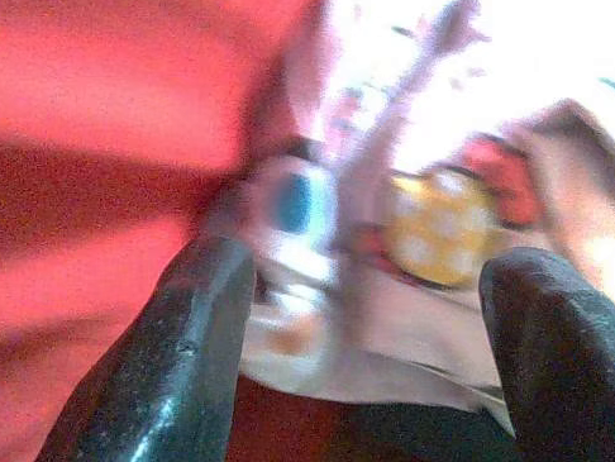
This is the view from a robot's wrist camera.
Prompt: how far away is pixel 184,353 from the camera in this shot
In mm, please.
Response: 64 millimetres

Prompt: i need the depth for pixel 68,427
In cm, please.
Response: 5.8 centimetres

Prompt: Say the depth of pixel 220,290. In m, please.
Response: 0.078 metres

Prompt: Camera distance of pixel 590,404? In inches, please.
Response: 2.4 inches

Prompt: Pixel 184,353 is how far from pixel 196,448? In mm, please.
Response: 12 millimetres

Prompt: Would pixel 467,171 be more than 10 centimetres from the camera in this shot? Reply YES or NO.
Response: YES

